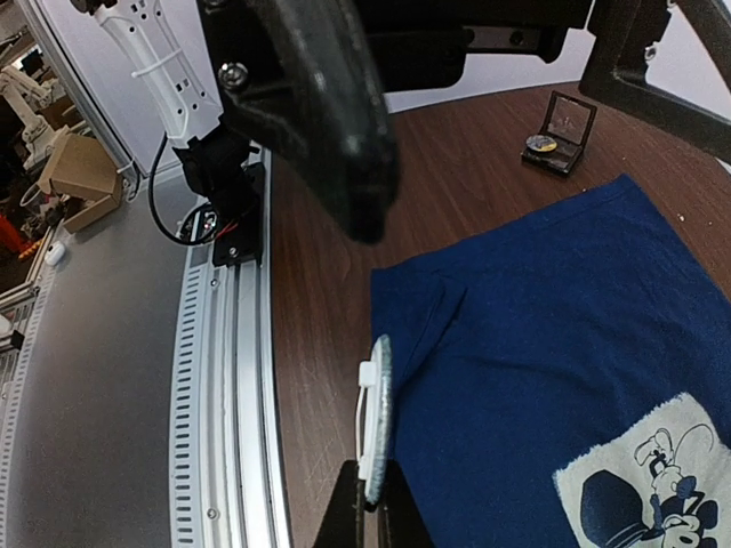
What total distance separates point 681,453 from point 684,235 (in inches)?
10.55

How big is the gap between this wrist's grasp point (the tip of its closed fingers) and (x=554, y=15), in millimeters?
151

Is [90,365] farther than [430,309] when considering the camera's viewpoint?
Yes

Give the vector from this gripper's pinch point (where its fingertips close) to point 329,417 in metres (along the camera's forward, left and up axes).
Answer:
(0.247, 0.040, -0.080)

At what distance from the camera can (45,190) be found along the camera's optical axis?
1.701ft

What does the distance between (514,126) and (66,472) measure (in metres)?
0.792

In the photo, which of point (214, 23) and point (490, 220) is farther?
point (490, 220)

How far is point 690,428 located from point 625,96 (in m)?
0.332

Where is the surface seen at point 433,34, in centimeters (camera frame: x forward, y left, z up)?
(9.4, -1.7, 6.6)

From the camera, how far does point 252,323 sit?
1.363ft

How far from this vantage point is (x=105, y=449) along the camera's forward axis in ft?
1.138

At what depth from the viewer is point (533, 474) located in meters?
0.272

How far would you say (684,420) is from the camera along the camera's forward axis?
0.257 metres

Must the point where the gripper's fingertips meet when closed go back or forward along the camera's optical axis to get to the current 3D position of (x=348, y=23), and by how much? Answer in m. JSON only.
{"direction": "back", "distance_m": 0.055}

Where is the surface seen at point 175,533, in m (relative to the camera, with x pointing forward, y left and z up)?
(0.285, 0.192, -0.257)

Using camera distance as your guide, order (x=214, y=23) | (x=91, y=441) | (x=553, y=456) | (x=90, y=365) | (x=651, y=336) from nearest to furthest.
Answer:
(x=214, y=23)
(x=553, y=456)
(x=651, y=336)
(x=91, y=441)
(x=90, y=365)

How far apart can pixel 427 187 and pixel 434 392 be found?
269 millimetres

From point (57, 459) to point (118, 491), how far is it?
0.423 feet

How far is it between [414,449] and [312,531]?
11.6cm

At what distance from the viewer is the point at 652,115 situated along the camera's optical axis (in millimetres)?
86

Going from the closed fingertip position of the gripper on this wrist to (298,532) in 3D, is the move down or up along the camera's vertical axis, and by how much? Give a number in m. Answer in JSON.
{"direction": "down", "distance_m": 0.171}

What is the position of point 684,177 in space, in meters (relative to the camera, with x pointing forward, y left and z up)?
(0.423, -0.454, 0.136)

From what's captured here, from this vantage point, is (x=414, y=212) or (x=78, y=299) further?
(x=78, y=299)

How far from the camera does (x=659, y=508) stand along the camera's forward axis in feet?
0.726

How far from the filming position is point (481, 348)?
0.348 m

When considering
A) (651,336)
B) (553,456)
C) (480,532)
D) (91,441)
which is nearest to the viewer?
(480,532)

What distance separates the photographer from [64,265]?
1.870 ft
